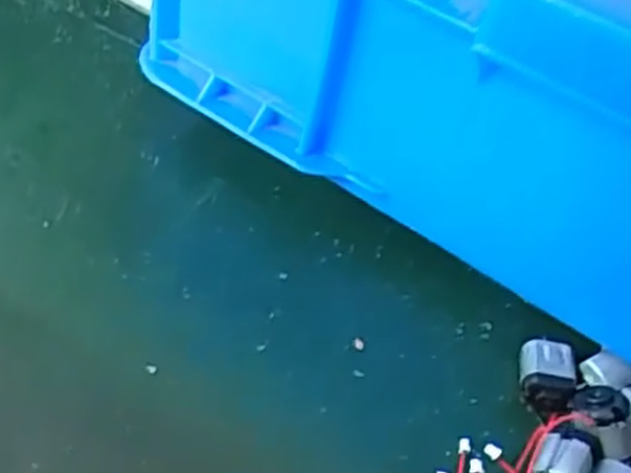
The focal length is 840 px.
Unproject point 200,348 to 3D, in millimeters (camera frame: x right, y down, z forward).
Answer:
(-45, 44, 323)

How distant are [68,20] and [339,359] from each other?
240 mm

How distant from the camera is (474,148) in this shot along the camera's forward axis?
30.1cm

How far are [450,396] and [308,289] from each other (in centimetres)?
7.1

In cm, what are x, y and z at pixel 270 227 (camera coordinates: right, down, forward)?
(-1.9, -0.4, 35.7)

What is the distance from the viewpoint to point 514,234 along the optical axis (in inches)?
12.22

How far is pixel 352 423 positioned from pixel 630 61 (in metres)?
0.158

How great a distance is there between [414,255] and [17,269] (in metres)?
0.162

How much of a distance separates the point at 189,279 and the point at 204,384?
0.048 m

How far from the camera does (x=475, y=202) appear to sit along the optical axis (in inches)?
12.45

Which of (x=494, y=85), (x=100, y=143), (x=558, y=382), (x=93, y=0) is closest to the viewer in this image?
(x=494, y=85)

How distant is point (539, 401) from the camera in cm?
31.1

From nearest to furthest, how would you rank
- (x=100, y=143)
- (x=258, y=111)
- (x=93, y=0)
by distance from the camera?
(x=258, y=111)
(x=100, y=143)
(x=93, y=0)

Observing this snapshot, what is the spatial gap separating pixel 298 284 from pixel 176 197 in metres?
0.070

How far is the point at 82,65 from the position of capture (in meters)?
0.411

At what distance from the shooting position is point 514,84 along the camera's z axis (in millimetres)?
258

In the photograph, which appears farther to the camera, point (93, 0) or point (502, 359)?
point (93, 0)

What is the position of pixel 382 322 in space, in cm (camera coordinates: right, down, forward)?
(2.6, 3.4, 33.2)

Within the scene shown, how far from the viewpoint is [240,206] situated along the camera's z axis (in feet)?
1.193

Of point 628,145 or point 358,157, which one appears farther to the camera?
point 358,157

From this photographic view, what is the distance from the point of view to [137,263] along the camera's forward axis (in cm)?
34.1

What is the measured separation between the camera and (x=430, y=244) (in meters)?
0.339

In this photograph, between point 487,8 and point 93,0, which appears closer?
point 487,8
